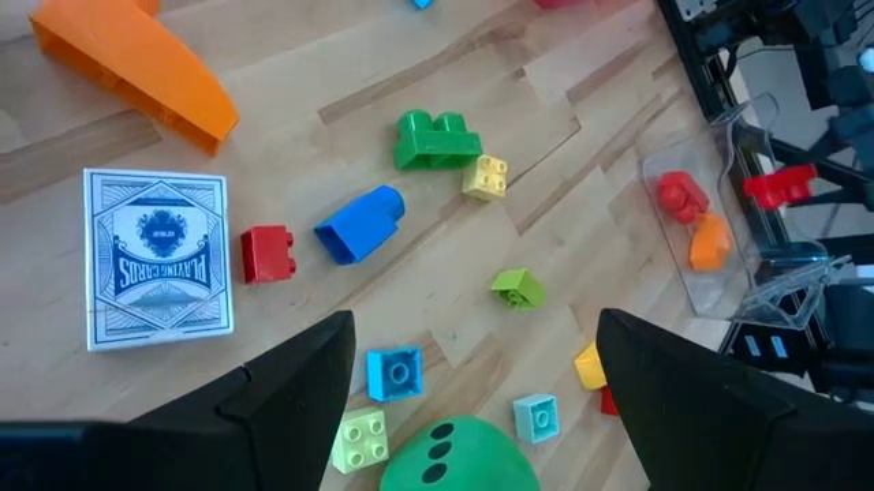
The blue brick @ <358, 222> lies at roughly 28.5 cm from the camera.
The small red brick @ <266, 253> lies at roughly 25.3 cm from the camera.
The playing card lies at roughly 23.1 cm from the camera.
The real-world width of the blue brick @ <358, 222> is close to 3.4 cm.
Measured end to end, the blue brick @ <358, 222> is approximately 6.1 cm.
